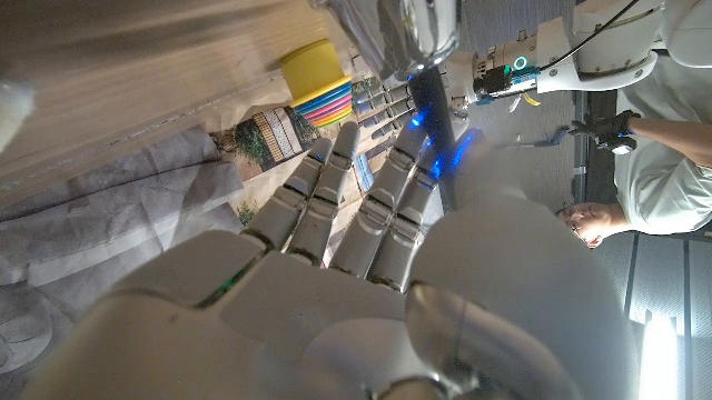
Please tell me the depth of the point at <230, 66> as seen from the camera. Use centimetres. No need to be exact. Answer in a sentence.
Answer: Along the camera's viewing axis, the point at <230, 66> is 21 cm out.
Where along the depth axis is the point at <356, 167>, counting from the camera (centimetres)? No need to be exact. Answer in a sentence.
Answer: The depth of the point at <356, 167> is 85 cm.
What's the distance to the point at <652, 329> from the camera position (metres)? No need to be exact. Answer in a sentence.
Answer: The point at <652, 329> has a depth from the camera of 1.21 m.
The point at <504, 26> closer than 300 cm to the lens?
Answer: yes
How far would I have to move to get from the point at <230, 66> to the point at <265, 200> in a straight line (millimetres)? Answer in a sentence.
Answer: Between the point at <230, 66> and the point at <265, 200>, the distance is 484 mm.
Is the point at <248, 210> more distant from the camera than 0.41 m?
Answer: yes
